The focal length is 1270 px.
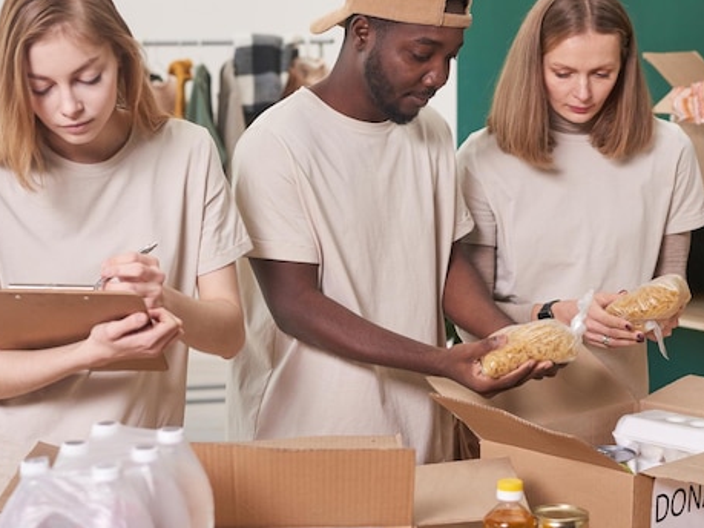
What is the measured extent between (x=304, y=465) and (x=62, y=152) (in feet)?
2.20

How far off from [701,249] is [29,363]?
3138mm

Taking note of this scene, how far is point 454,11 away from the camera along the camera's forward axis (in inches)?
83.5

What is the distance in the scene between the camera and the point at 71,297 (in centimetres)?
154

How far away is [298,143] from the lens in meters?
2.14

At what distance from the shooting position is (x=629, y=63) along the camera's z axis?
2.42m

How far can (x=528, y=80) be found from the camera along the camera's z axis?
2396 mm

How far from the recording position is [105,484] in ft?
3.79

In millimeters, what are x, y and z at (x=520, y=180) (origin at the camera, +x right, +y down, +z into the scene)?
(328, -162, 2461)

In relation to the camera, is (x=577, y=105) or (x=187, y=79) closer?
(x=577, y=105)

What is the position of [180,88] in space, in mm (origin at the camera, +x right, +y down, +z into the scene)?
(-681, -697, 5057)

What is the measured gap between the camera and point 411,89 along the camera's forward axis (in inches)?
82.8

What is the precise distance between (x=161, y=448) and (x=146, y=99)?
81cm

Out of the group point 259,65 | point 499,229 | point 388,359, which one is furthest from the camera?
point 259,65

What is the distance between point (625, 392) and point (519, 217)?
51cm

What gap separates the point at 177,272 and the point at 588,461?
69cm

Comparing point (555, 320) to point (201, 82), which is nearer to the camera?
point (555, 320)

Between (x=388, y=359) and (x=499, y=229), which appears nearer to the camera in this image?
(x=388, y=359)

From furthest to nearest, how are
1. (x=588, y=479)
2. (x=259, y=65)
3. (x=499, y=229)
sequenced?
(x=259, y=65), (x=499, y=229), (x=588, y=479)

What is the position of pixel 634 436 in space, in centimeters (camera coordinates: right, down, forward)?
(42, 26, 187)

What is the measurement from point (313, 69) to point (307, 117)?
2998 mm

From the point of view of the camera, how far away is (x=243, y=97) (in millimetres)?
4993

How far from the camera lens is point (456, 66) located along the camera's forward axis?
5.37 m
